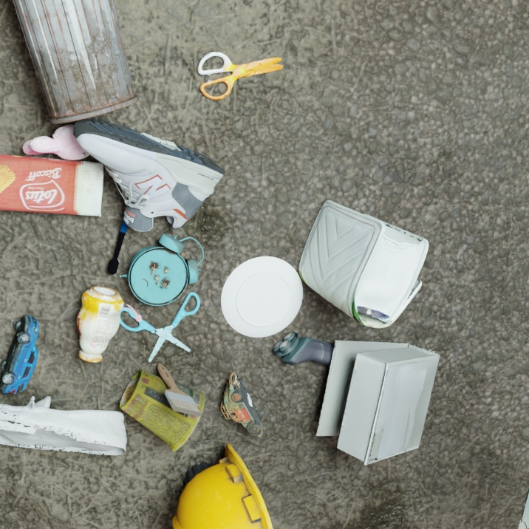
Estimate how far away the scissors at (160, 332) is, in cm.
104.9
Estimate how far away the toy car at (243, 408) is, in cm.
109.4
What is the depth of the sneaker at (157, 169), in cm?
92.6
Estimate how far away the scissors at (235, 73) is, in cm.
96.4
